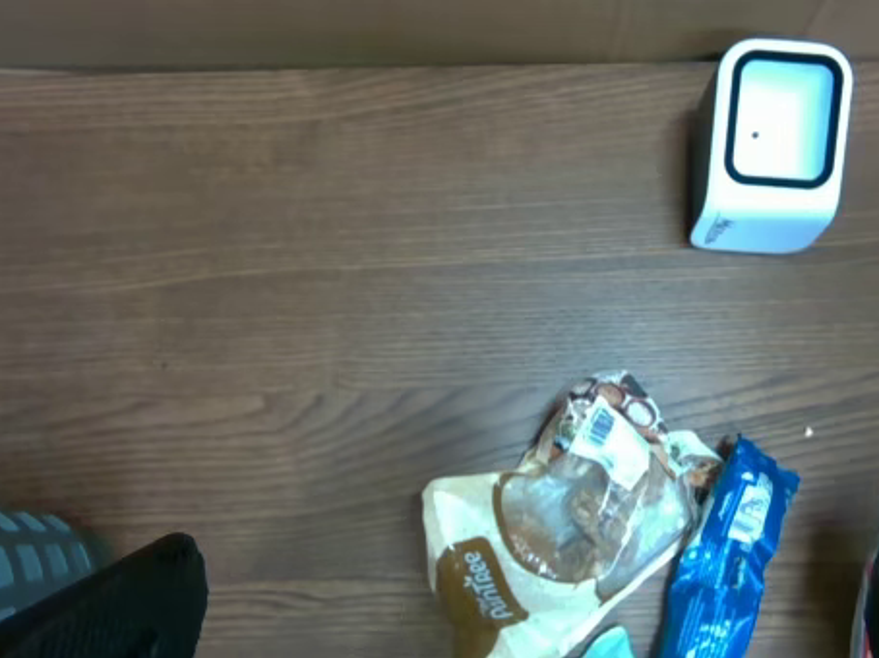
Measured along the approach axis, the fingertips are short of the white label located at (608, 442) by 26 cm.
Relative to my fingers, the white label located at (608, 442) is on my right.
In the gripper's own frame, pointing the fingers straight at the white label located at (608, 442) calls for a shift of 5 cm to the right and 15 cm down.
